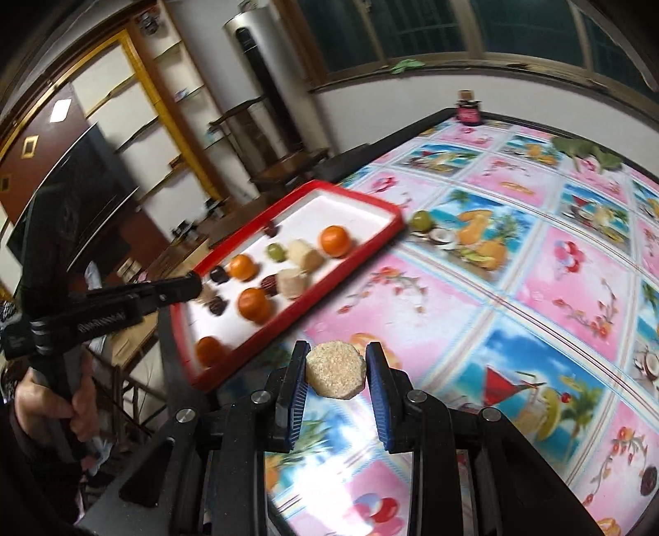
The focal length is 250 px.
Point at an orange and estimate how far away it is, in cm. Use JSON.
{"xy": [335, 239], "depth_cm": 27.5}
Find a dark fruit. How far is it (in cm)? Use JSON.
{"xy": [218, 274], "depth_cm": 33.6}
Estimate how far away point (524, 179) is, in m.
0.282
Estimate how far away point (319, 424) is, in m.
0.179
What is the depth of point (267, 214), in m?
0.390
